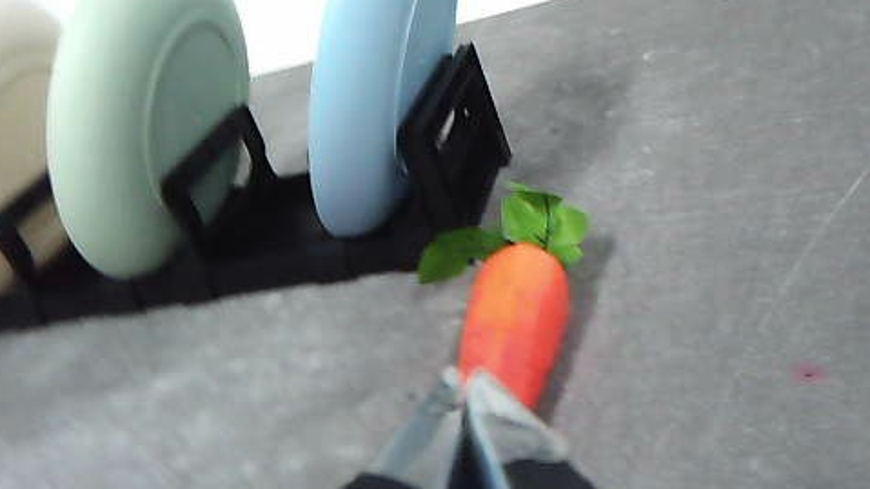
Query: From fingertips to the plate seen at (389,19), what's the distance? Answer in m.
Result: 0.25m
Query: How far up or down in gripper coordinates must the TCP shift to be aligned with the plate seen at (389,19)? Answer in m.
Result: up 0.03m
